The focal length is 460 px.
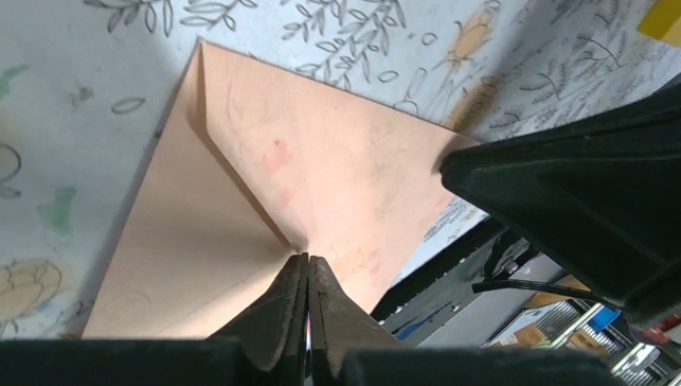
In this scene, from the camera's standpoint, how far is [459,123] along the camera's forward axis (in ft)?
0.578

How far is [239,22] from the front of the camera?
0.088 meters

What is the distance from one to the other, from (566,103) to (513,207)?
0.299 ft

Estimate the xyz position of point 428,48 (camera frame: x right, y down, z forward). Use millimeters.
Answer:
(25, -41, 133)

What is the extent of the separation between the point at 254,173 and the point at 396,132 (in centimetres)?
5.3

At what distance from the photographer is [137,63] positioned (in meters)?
0.080

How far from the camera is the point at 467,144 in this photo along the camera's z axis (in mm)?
191

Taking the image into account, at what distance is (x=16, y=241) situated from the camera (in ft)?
0.283

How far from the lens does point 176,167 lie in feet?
0.328

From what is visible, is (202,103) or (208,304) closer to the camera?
(202,103)

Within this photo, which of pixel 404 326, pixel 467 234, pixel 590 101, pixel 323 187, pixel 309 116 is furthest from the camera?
pixel 404 326

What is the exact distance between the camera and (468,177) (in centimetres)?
17.9

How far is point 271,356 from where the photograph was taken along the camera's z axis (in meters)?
0.069

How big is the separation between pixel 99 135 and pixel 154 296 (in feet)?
0.185

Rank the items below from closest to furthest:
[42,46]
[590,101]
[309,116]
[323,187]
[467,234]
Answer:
[42,46] → [309,116] → [323,187] → [590,101] → [467,234]

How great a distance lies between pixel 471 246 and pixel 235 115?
248 millimetres

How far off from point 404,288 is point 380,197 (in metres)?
0.136

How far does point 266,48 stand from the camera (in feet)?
0.315

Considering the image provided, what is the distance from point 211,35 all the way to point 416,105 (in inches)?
3.14

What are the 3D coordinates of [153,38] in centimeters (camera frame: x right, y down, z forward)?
(-3.3, -2.7, 7.9)

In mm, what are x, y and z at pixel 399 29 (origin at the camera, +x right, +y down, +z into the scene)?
(15, -42, 120)

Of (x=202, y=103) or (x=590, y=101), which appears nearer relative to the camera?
(x=202, y=103)

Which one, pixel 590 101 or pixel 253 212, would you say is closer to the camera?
pixel 253 212
